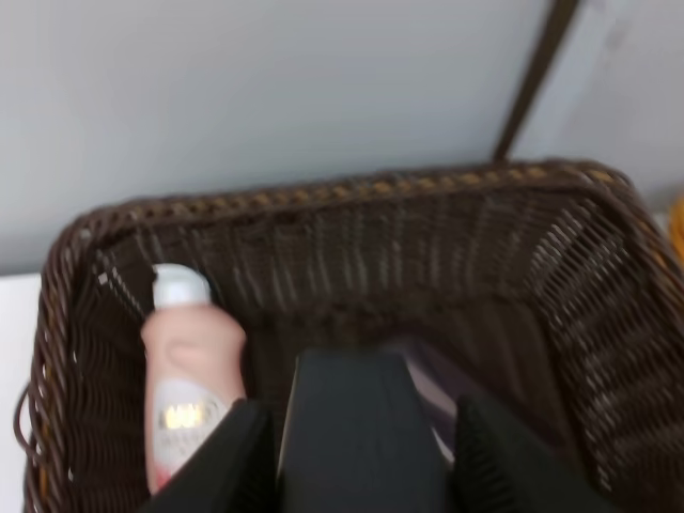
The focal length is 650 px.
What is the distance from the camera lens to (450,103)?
1.346 feet

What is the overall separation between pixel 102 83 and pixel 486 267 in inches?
10.09

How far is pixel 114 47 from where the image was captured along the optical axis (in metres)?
0.333

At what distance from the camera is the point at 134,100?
36.9 centimetres

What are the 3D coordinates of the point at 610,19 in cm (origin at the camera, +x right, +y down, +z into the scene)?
(15.2, -13.0, 36.9)

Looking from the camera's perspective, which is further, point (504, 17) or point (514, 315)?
point (514, 315)

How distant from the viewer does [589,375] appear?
0.386 m

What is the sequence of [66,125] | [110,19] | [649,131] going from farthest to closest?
[649,131] → [66,125] → [110,19]

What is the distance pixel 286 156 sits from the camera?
0.431 metres

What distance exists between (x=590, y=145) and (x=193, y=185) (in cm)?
28.0

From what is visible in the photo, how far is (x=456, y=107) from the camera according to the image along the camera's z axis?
415mm

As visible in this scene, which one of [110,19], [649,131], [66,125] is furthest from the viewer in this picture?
[649,131]

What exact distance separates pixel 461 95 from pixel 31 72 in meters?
0.244

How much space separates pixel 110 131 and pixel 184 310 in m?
0.117

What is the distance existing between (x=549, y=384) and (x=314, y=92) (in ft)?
0.746

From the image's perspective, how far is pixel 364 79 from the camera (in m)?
0.380

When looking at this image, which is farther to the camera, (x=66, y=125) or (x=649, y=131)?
(x=649, y=131)

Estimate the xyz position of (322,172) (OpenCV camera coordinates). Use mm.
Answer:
(-12, -55, 448)

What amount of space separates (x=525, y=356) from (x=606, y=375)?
0.051 meters

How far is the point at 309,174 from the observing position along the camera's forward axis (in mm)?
448

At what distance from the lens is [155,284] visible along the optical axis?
1.244ft

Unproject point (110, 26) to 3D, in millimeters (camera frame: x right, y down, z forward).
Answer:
(-112, -110, 320)
